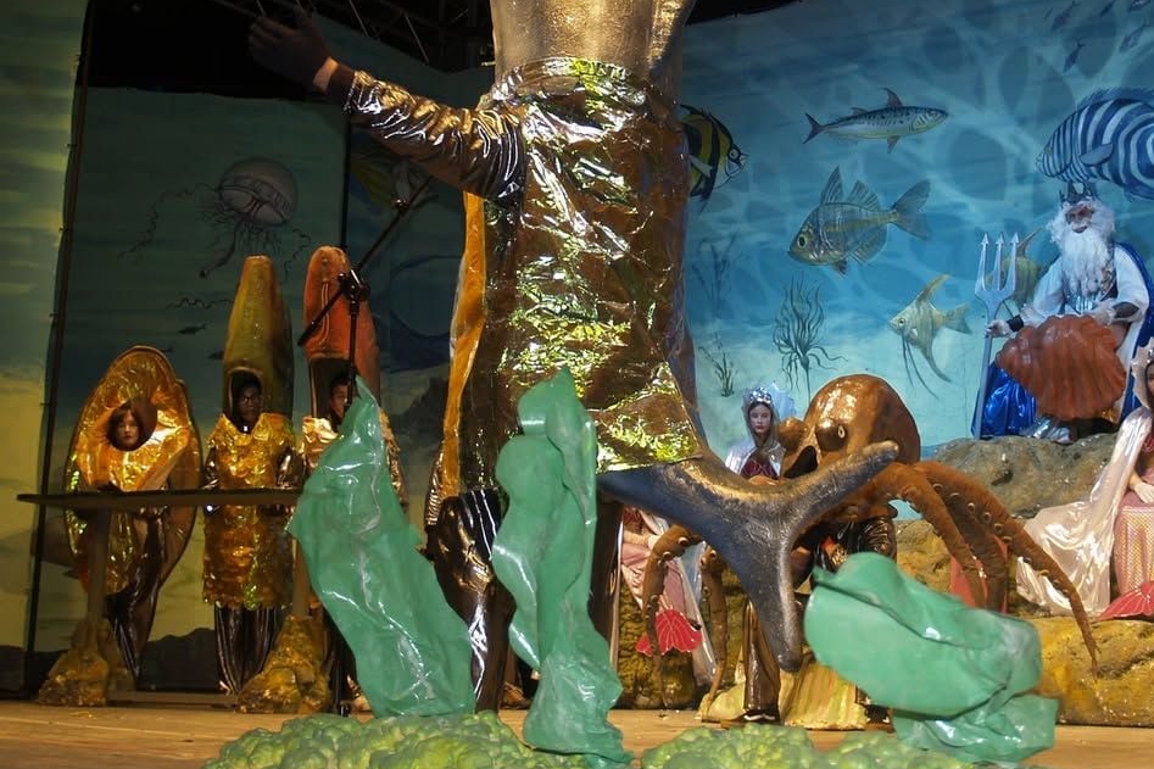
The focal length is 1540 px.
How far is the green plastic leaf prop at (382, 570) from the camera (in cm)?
173.5
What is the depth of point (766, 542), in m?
1.800
